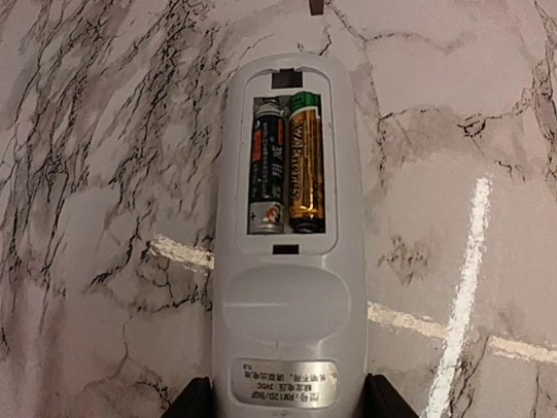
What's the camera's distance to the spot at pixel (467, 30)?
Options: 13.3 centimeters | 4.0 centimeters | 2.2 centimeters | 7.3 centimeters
13.3 centimeters

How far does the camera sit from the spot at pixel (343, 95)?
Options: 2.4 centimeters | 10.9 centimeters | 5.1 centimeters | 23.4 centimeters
10.9 centimeters

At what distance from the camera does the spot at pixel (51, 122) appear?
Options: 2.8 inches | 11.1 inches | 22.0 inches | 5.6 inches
5.6 inches

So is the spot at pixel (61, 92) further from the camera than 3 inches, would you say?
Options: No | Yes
Yes

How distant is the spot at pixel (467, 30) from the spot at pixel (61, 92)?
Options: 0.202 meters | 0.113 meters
0.202 meters

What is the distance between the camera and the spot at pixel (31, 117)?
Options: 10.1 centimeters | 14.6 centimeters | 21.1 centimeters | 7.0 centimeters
14.6 centimeters

